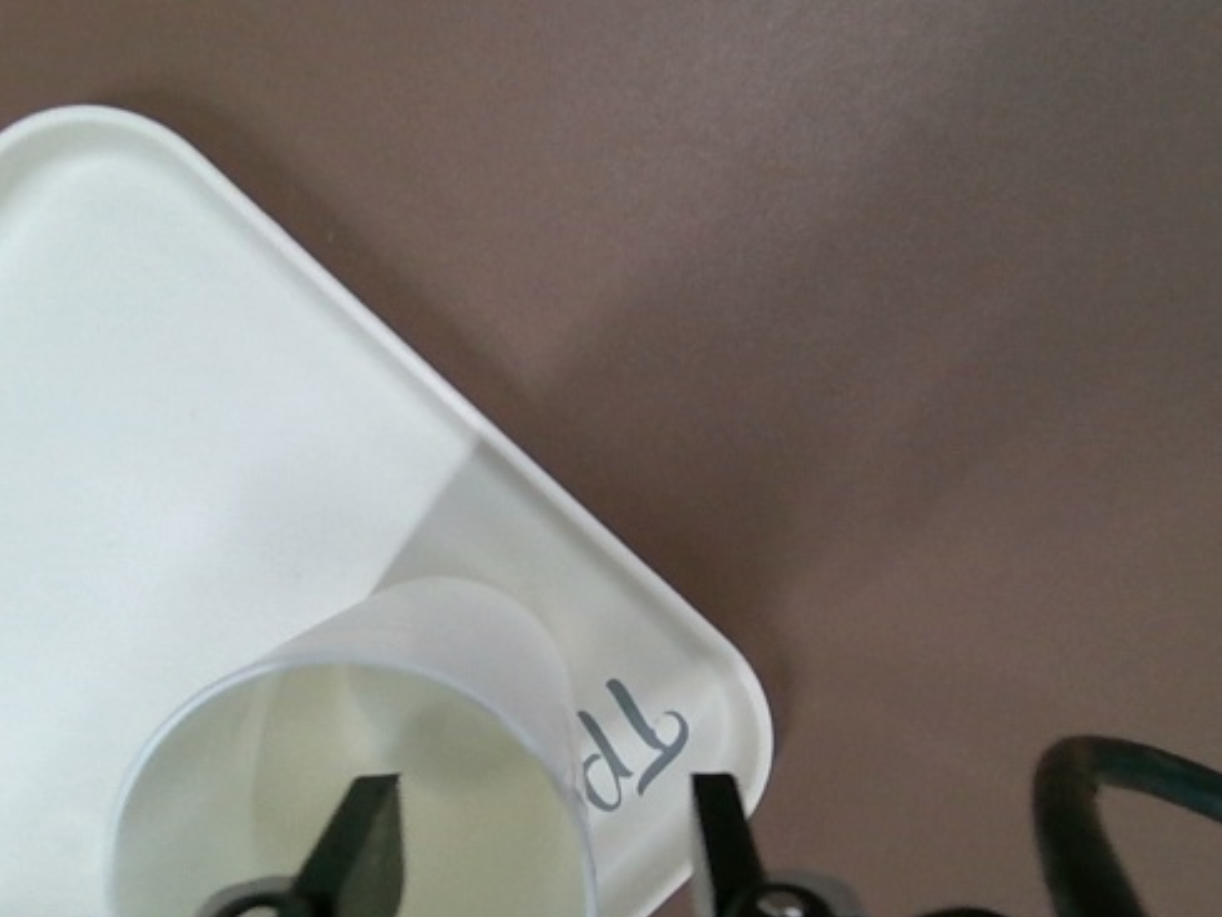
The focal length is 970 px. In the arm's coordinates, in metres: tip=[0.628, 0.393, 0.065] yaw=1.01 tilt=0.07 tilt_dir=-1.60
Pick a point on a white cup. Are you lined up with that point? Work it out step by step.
White cup: at (477, 848)
Spot straight below the gripper: (570, 700)
Offset right in the image ≈ -0.021 m
Offset up in the image ≈ -0.031 m
Image right, in the arm's axes = (cos(yaw), sin(yaw)) = (cos(1.01), sin(1.01)) = (0.532, 0.847)
Image up, in the arm's axes = (-sin(yaw), cos(yaw)) = (-0.847, 0.532)
Move = offset right × image right + offset up × image up = -0.021 × (0.532, 0.847) + (-0.031) × (-0.847, 0.532) = (0.015, -0.034) m
Goal = tip + move = (0.628, 0.393) + (0.015, -0.034) = (0.643, 0.359) m
Distance to move = √(0.015² + (-0.034)²) = 0.037 m
Lined up (within 0.02 m)? 0.037 ≥ 0.02, so no
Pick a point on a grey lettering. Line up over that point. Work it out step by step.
Grey lettering: at (617, 740)
Spot straight below the gripper: (570, 700)
Offset right in the image ≈ 0.010 m
Offset up in the image ≈ -0.015 m
Image right, in the arm's axes = (cos(yaw), sin(yaw)) = (cos(1.01), sin(1.01)) = (0.532, 0.847)
Image up, in the arm's axes = (-sin(yaw), cos(yaw)) = (-0.847, 0.532)
Move = offset right × image right + offset up × image up = 0.010 × (0.532, 0.847) + (-0.015) × (-0.847, 0.532) = (0.018, 0.000) m
Goal = tip + move = (0.628, 0.393) + (0.018, 0.000) = (0.646, 0.393) m
Distance to move = √(0.018² + 0.000²) = 0.018 m
Already lined up (within 0.02 m)? 0.018 < 0.02, so yes
